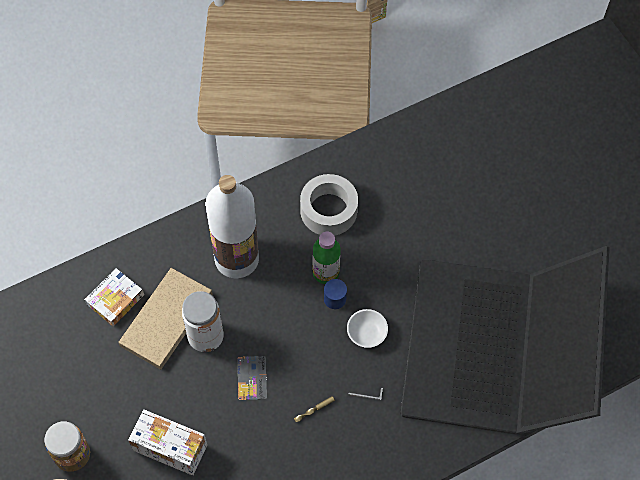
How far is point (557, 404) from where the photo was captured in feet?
7.069

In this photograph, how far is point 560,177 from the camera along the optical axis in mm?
2471

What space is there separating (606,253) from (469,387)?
355 mm

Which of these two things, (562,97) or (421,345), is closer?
(421,345)

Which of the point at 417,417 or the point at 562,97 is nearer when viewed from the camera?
the point at 417,417

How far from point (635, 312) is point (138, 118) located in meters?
1.785

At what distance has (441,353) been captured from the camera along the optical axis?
89.99 inches

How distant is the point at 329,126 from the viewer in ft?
10.025

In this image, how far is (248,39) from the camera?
317.2 centimetres

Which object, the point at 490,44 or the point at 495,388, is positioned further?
the point at 490,44

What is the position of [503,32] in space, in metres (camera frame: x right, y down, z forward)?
(0.572, -0.647, 3.749)

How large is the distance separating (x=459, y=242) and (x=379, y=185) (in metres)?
0.203

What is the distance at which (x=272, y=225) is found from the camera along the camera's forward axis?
7.928ft

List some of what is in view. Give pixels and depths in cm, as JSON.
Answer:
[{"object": "card", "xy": [252, 378], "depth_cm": 227.2}, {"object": "bowl", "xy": [367, 328], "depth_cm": 231.6}]

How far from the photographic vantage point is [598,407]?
2069mm

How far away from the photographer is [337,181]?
2.407m

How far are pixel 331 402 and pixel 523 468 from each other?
42.02 inches

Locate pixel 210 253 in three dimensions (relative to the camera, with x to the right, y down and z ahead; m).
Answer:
(-0.217, 0.027, 2.388)
